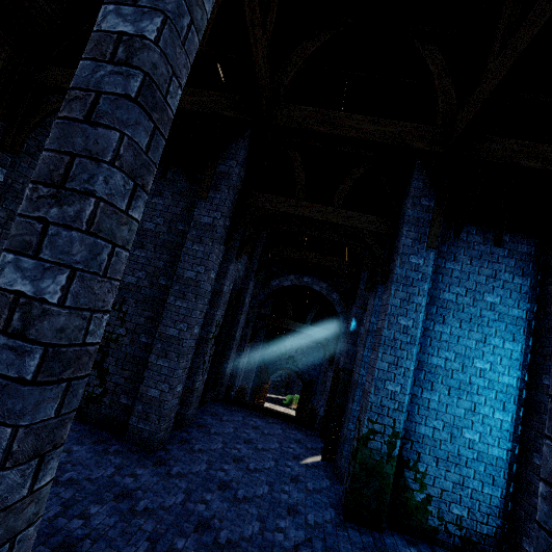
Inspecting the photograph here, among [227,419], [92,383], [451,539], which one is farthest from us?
[227,419]

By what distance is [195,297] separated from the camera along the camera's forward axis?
8.31 meters

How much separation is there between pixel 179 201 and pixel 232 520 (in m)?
7.39

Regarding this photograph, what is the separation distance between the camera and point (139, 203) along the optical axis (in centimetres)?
214

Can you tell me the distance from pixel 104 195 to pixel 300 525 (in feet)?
23.8

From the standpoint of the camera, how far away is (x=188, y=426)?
32.8ft

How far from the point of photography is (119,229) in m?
1.99

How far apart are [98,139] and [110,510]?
607cm

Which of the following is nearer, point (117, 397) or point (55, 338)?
point (55, 338)

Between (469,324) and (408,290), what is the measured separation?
64.1 inches

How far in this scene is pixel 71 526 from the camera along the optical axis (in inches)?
192

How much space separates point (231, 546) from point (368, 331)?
607 cm

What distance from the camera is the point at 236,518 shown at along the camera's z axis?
20.4ft

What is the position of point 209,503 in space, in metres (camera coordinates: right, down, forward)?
(-1.28, 4.33, 6.44)

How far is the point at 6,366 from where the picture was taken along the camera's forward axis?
1.65 metres

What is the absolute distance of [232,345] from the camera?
13.7 meters

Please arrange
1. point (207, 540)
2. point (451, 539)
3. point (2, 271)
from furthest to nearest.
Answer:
point (451, 539), point (207, 540), point (2, 271)

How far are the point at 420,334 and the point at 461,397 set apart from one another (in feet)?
5.20

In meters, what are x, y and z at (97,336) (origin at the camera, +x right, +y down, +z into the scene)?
(-1.10, 0.37, 2.03)

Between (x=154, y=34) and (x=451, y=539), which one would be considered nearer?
(x=154, y=34)

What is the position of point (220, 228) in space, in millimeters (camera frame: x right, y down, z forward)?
(-1441, -1251, 8574)

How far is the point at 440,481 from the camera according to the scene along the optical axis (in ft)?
24.5

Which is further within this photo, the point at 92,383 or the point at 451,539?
the point at 92,383
